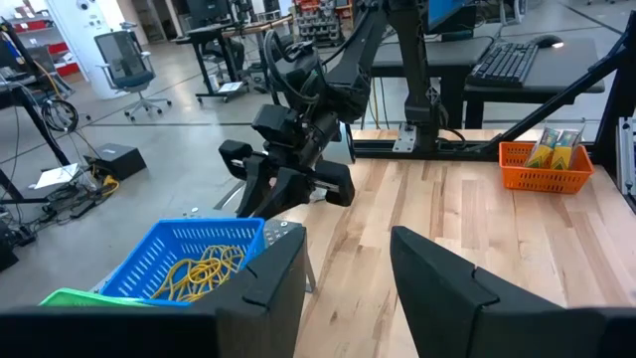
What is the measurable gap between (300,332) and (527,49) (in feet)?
4.287

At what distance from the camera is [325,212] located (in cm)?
69.6

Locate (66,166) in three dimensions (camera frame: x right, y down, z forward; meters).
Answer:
(-2.443, -0.149, 3.050)

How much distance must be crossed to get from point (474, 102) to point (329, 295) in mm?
888

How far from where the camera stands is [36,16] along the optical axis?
4952mm

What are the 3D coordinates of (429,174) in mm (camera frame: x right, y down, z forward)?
(256, -18, 755)

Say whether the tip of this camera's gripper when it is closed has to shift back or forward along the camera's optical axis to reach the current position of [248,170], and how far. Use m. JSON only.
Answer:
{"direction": "forward", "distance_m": 0.298}

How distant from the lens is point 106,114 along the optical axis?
16.402 feet

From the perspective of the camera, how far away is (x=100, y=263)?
206.6 centimetres

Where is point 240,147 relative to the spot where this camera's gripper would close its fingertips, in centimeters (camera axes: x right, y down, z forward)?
(-11.6, -6.5, 31.7)

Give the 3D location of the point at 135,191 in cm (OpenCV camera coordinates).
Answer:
(-162.6, 8.2, 280.7)

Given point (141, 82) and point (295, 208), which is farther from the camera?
point (141, 82)

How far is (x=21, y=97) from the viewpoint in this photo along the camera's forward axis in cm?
243.8

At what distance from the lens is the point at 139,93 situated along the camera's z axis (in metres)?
4.989

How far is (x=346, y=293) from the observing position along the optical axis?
511 mm

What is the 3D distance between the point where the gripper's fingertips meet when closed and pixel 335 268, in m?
0.466

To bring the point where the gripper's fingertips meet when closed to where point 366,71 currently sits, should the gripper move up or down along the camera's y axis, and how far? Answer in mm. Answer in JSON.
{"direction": "up", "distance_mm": 190}

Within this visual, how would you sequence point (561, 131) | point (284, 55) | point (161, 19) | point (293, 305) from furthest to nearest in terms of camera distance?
1. point (161, 19)
2. point (561, 131)
3. point (284, 55)
4. point (293, 305)

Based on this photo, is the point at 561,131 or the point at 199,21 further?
the point at 199,21

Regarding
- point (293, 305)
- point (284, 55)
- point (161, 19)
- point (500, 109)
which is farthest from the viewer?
point (161, 19)

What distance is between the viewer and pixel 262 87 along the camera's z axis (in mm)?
4839

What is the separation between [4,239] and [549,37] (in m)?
3.417

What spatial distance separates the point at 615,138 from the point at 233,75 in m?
5.060

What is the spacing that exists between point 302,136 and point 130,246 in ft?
7.353

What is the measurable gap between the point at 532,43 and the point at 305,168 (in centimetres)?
133.0

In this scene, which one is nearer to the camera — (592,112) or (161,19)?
(592,112)

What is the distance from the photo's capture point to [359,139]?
0.942m
